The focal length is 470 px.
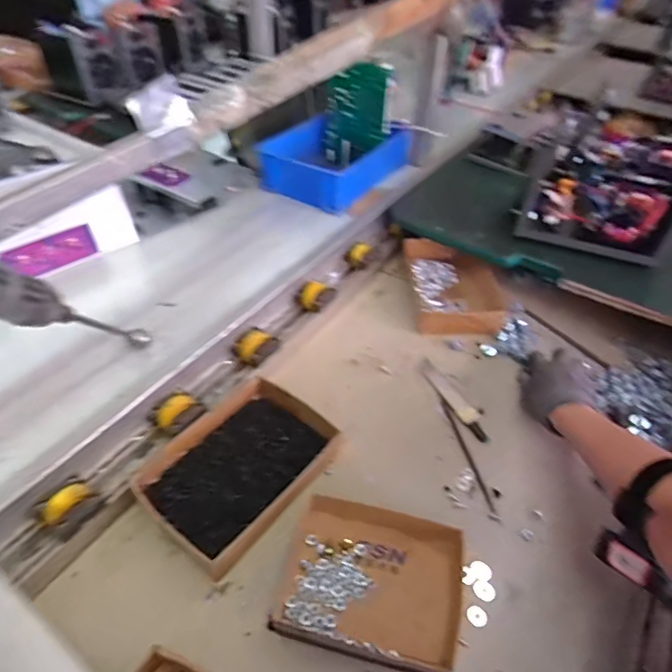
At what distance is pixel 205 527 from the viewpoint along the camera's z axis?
51.1 cm

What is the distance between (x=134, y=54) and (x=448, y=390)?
4.051ft

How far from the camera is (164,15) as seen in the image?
5.024ft

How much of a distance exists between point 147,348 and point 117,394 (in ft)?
0.235

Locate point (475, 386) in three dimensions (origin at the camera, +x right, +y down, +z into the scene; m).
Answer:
(0.210, 0.076, 0.708)

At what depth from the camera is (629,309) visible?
2.440ft

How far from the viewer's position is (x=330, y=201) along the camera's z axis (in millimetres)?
892

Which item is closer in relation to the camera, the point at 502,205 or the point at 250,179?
the point at 250,179

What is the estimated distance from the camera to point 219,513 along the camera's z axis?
528 mm

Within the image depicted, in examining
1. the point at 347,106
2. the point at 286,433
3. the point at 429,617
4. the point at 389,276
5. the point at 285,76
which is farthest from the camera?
the point at 347,106

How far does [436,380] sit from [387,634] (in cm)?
35.4

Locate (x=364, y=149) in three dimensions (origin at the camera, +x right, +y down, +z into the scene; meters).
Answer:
(0.059, -0.394, 0.989)

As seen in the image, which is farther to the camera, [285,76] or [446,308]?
[446,308]

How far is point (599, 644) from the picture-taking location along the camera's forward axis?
1.500ft

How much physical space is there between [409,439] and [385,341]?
0.195 m

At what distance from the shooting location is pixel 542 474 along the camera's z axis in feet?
1.942

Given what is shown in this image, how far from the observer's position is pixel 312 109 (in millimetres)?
1064

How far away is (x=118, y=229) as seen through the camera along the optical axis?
0.774 metres

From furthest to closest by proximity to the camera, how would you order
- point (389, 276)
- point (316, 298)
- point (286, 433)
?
point (389, 276), point (316, 298), point (286, 433)

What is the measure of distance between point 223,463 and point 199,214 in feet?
1.681

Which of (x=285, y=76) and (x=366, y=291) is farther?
(x=366, y=291)

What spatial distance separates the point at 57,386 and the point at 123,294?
27.8 centimetres

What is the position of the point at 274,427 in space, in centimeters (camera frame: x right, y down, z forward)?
(-8.1, 12.0, 61.1)
